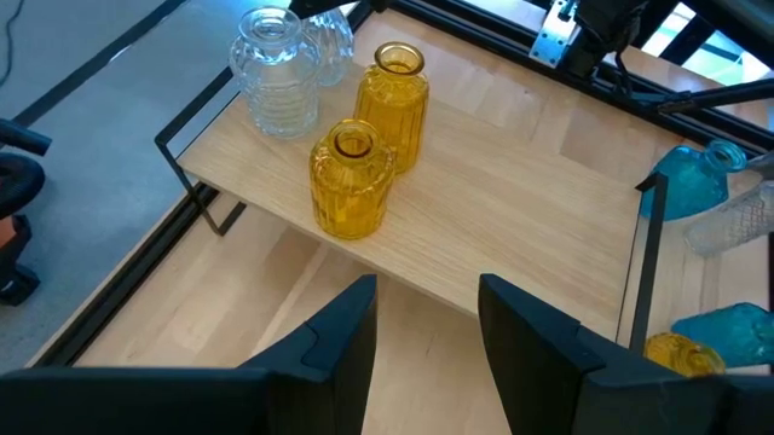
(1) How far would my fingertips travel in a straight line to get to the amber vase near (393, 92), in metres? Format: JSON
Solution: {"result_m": 0.212}
